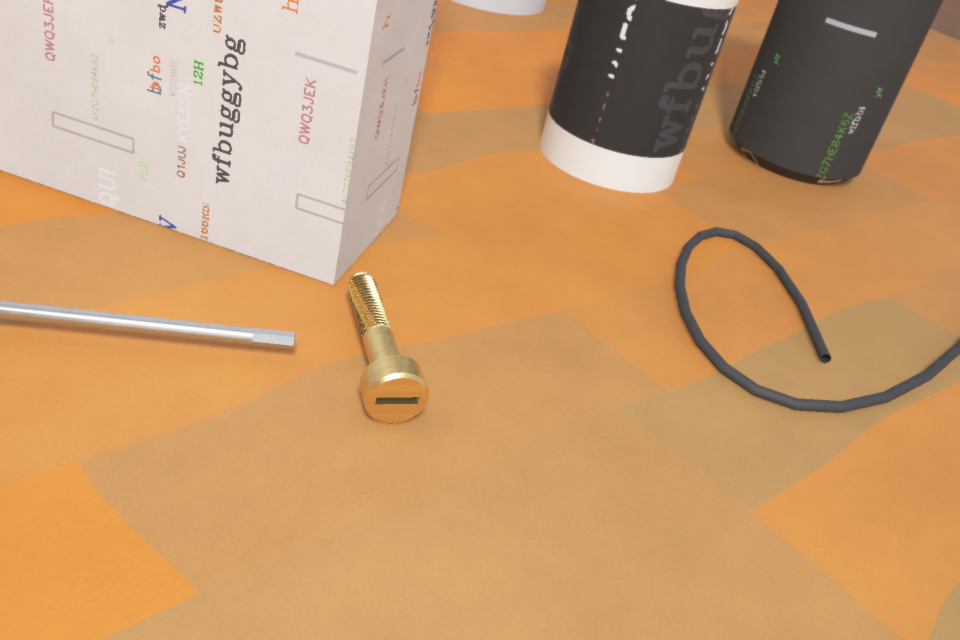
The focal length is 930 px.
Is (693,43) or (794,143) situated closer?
(693,43)

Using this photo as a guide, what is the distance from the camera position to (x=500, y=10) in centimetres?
53.5

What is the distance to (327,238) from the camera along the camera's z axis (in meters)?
0.254

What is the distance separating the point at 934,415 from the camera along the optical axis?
10.80 inches

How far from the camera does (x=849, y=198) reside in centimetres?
40.9

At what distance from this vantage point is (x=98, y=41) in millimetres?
244

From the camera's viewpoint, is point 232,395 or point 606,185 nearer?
point 232,395

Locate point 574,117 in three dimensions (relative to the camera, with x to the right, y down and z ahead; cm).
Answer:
(3.6, -7.7, 35.5)

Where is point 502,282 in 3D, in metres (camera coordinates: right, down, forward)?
(0.007, -0.011, 0.284)

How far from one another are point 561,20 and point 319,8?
0.356m

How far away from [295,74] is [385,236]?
2.78 inches

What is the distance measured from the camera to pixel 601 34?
0.337 meters

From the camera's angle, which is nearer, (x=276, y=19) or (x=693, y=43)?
(x=276, y=19)

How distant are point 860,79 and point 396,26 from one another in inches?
9.00

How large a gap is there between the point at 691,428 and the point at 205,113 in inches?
5.99

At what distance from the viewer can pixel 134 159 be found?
25.9 cm

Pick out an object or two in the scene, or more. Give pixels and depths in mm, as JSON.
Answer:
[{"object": "bolt", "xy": [388, 371], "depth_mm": 211}]

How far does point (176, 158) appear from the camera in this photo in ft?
0.836
